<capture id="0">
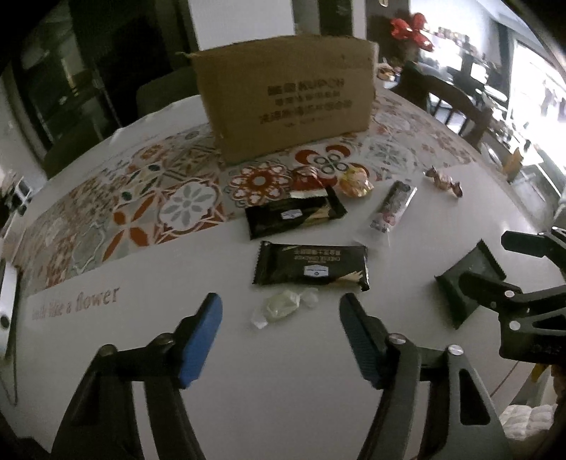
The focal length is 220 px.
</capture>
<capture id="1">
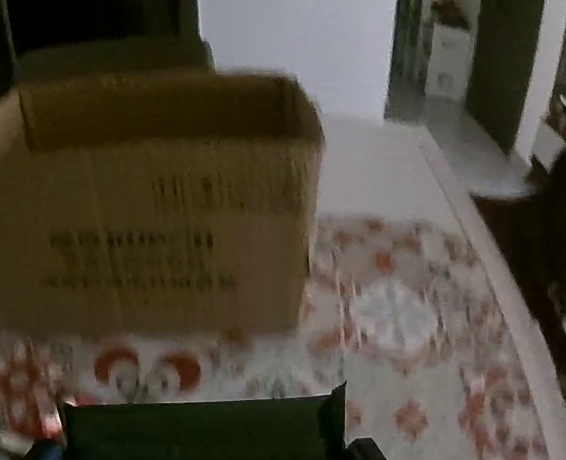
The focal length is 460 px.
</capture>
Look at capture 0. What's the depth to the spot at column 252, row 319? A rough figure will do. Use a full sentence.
The spot at column 252, row 319 sits 6 inches from the camera.
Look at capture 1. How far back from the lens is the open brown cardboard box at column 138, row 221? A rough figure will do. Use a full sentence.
The image puts the open brown cardboard box at column 138, row 221 at a depth of 10 inches.
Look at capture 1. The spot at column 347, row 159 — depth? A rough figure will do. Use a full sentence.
The spot at column 347, row 159 appears at a camera distance of 23 inches.
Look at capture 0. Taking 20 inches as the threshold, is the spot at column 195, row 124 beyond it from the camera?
nope
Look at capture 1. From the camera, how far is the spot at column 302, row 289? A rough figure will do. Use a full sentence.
The camera is separated from the spot at column 302, row 289 by 12 inches.
